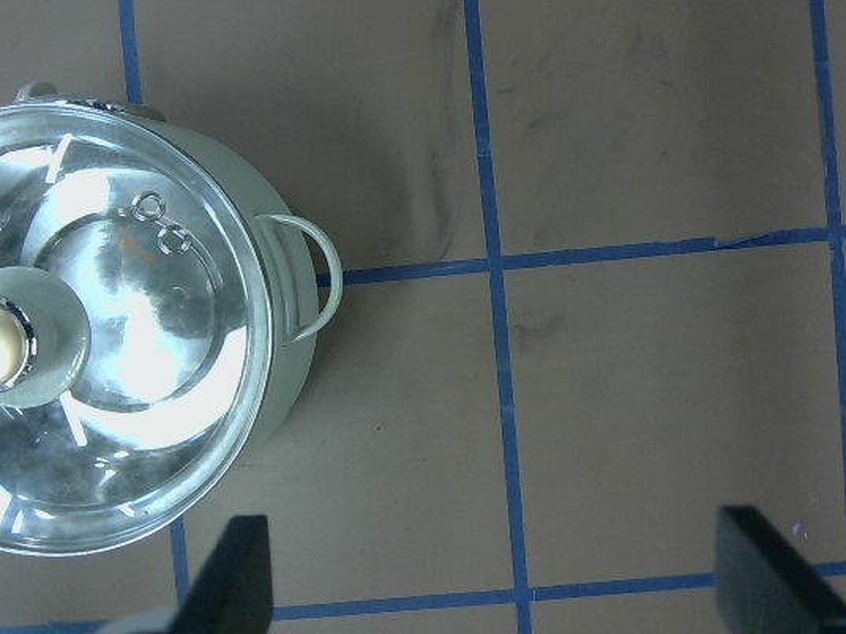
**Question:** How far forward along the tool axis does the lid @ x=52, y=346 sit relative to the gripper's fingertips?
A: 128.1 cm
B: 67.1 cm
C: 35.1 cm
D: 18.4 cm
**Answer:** D

